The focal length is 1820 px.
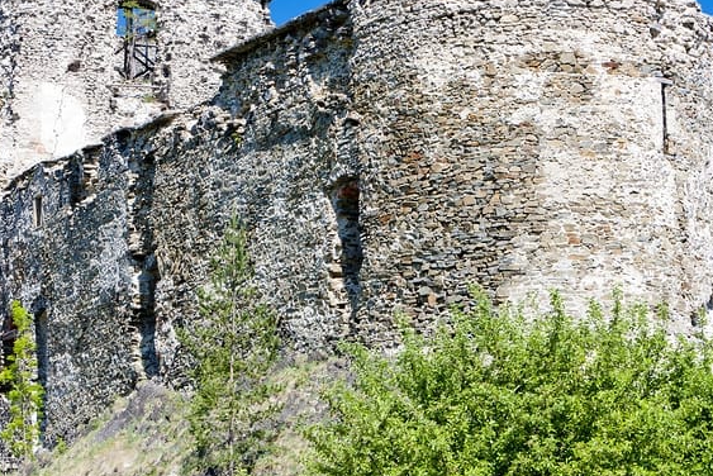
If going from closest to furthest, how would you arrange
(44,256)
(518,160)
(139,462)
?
(518,160)
(139,462)
(44,256)

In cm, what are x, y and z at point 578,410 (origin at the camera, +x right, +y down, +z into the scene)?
(208, 162, 1721)

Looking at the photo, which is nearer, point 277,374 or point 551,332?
point 551,332

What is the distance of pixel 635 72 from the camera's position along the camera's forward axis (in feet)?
72.0

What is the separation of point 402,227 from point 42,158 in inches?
550

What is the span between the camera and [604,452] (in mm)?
16790

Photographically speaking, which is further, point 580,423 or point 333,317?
point 333,317

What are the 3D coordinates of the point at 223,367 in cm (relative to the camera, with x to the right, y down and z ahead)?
(-172, 168, 2351)

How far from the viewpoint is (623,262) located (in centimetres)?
2124

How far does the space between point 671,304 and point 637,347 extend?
10.1 feet

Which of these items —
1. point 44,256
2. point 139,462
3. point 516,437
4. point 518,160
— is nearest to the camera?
point 516,437

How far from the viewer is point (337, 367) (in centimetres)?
2301

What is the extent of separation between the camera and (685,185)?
22.3 meters

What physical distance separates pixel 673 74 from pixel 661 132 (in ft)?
2.58

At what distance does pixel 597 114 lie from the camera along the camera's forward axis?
2163cm

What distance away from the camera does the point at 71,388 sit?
31094 millimetres

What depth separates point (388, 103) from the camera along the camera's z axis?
74.3 ft

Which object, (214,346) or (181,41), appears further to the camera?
(181,41)

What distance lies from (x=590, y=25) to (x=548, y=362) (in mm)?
5546

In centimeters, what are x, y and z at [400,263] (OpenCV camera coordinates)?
(53, 31, 2198)

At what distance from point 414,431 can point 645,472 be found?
2.20 meters

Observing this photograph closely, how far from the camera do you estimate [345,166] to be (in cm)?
2333

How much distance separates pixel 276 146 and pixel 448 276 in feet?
14.9
